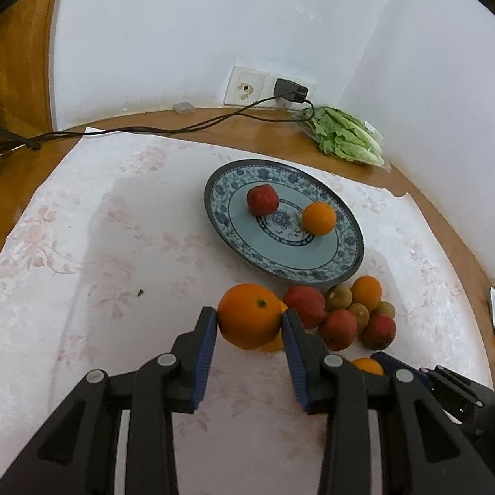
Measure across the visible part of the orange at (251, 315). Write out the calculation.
Real size ~ 3.4 cm
Edges: (247, 349), (255, 284)
Size in pixels = sqrt((255 - 247)**2 + (349 - 284)**2) = 65 px
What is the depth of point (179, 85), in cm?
34.4
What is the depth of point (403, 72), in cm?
42.1
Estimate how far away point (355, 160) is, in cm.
45.7
